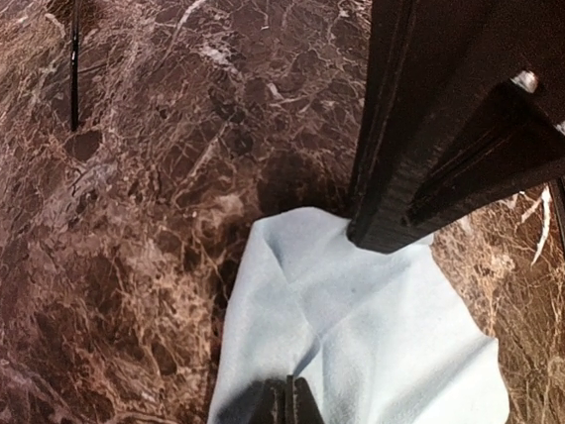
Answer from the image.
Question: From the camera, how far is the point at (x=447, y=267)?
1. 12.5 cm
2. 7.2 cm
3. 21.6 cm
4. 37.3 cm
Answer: 1.

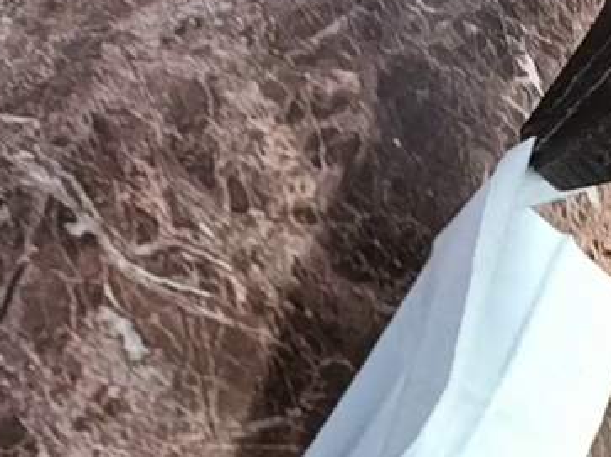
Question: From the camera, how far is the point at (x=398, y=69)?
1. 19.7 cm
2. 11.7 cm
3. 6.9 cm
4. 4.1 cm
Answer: 1.

